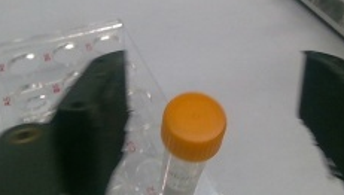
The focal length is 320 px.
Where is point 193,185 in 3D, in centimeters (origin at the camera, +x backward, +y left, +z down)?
(-12.5, -0.8, 3.3)

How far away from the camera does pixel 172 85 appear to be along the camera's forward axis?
272 mm

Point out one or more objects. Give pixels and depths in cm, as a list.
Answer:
- orange-capped tube (186, 167): 11.0 cm

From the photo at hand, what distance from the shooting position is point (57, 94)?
17.2cm

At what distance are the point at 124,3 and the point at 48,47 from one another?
16.6 cm

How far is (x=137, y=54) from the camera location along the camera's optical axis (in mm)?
196

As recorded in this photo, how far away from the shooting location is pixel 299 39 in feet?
1.057

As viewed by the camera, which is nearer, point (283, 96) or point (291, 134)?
point (291, 134)

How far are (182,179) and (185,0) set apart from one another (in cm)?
27.0

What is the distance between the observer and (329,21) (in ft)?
1.072

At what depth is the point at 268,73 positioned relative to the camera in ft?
0.946

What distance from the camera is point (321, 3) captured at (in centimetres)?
33.5

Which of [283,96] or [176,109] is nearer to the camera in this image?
[176,109]

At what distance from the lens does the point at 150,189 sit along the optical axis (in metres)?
0.143

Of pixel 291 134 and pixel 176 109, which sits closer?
pixel 176 109

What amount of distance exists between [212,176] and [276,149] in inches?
2.14

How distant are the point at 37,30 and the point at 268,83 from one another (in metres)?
0.219

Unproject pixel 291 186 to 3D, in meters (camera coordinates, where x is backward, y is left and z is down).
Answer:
(-0.223, -0.081, 0.060)
